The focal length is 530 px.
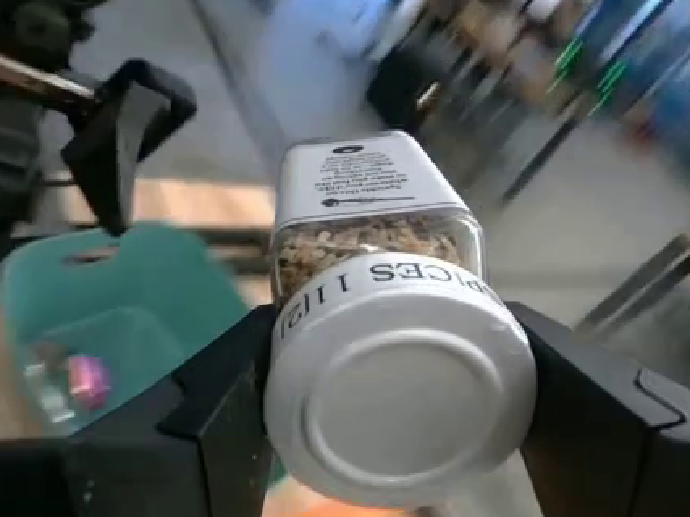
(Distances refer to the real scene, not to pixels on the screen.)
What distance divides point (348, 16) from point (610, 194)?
2538mm

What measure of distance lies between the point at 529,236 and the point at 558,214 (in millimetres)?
800

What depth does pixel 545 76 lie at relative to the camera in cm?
332.0

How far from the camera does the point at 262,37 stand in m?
3.748

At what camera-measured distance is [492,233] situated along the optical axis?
337.2 centimetres

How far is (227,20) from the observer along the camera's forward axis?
3.669 m

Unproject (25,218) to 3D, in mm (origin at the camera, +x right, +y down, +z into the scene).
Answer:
(-294, -36, 484)

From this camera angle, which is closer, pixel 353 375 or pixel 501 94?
pixel 353 375

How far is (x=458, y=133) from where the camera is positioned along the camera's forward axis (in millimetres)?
3550

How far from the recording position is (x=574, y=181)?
4272mm

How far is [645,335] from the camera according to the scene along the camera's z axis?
306.7 cm

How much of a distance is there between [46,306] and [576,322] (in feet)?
10.012

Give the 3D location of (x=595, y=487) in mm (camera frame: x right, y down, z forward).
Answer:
(33, 30, 70)

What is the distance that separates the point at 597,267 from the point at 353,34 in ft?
8.569

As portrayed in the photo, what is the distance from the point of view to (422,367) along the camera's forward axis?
0.275 feet

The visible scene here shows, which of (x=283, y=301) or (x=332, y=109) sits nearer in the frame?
(x=283, y=301)

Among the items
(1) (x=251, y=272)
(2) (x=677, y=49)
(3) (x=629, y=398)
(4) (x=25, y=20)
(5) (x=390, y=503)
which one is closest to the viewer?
(3) (x=629, y=398)

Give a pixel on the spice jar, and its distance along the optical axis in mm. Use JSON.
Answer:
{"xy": [377, 306], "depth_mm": 80}
